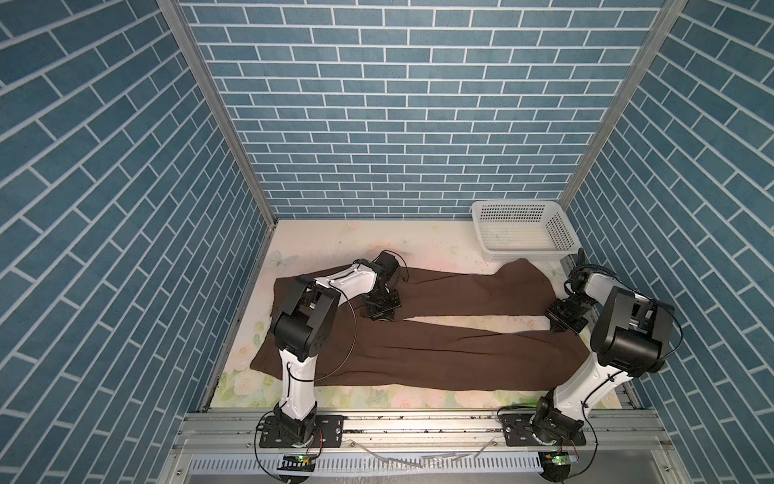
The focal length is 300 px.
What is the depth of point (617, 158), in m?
0.913
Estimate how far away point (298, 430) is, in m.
0.635
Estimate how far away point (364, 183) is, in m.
1.129
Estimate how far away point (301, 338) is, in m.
0.519
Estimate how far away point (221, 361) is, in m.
0.920
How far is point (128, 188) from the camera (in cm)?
60.9
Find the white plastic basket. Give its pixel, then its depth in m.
(506, 230), 1.199 m
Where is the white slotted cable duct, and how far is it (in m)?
(435, 462), 0.717 m
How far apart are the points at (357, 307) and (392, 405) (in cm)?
29.4
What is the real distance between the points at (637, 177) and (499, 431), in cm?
79.1
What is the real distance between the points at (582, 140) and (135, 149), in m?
1.237
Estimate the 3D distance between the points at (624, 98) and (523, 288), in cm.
63.9
